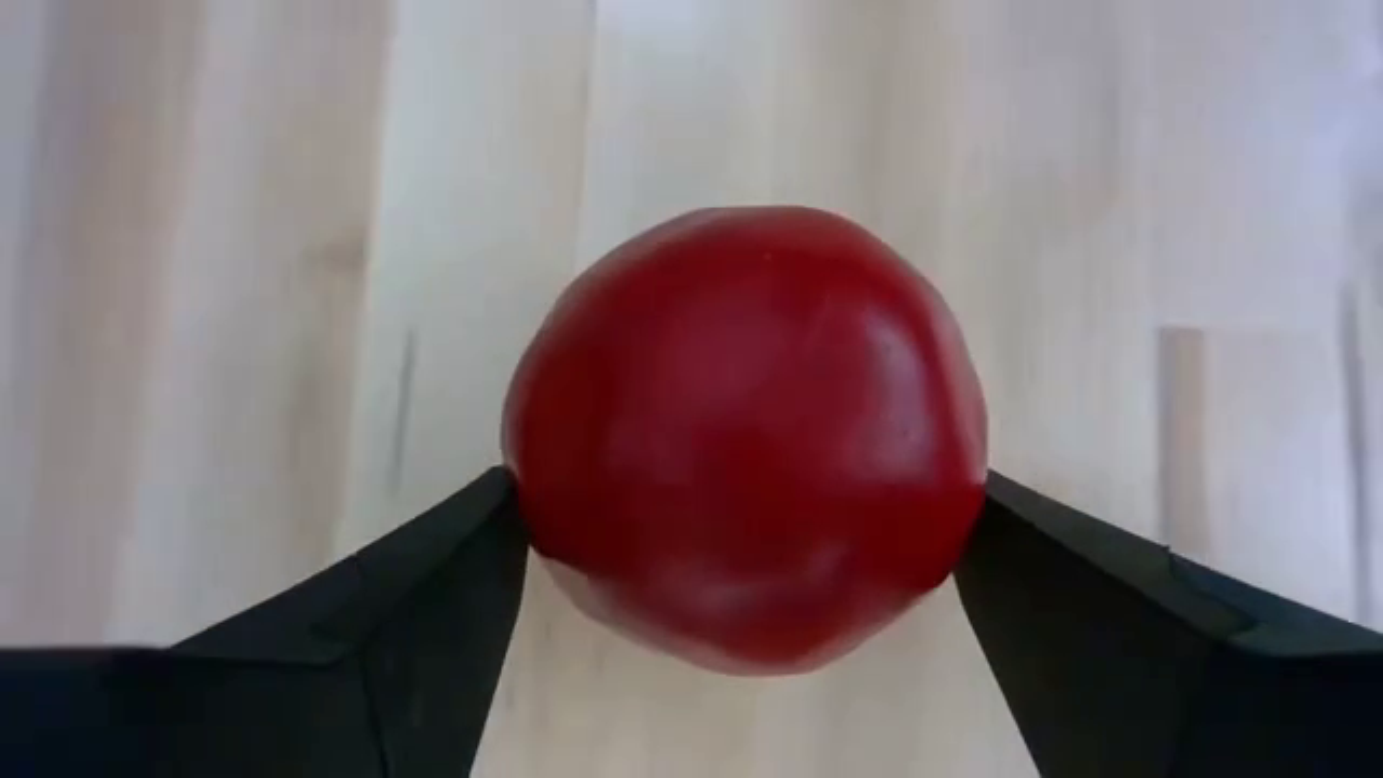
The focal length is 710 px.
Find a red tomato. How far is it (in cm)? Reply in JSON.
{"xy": [746, 403], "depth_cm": 8.1}
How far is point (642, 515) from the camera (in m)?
0.083
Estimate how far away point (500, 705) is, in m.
0.144
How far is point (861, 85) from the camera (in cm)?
16.1
